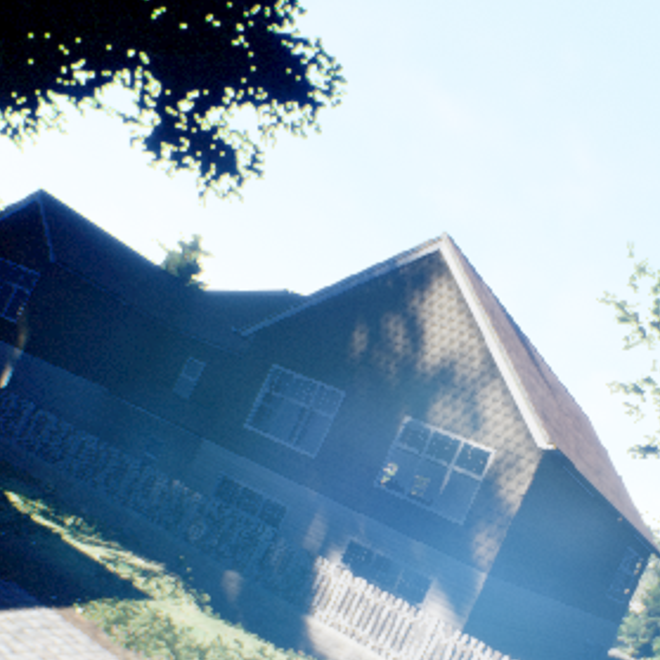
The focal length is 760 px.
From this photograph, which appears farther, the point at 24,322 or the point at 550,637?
the point at 24,322

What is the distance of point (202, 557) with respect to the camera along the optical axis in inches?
729

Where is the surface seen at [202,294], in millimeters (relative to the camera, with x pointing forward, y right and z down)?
(37909, -5631, -1242)

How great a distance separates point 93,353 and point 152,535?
45.2 feet

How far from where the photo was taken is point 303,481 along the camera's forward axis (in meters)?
21.0

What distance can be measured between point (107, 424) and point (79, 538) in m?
18.6

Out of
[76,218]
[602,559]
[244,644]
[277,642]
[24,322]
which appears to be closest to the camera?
[244,644]

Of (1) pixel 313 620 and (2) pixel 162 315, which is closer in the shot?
(1) pixel 313 620

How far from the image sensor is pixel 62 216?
32.3 metres

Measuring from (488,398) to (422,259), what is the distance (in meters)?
4.88

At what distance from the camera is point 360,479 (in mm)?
20058

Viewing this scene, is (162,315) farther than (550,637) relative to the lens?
Yes

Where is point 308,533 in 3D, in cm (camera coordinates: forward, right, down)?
(2022, -57, 555)

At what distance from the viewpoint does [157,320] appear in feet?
109

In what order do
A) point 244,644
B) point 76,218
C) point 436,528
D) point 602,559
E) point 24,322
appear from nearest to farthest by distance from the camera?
point 244,644 → point 436,528 → point 602,559 → point 24,322 → point 76,218

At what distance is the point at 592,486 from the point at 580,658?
959 centimetres

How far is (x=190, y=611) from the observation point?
13.0 metres

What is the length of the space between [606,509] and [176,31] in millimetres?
25490

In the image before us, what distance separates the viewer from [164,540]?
19.4 m

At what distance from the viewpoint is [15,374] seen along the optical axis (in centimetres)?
3001

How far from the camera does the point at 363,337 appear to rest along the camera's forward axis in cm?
2200

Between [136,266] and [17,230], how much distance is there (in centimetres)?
430

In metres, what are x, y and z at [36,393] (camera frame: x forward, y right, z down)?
(30.72, -10.63, 2.74)
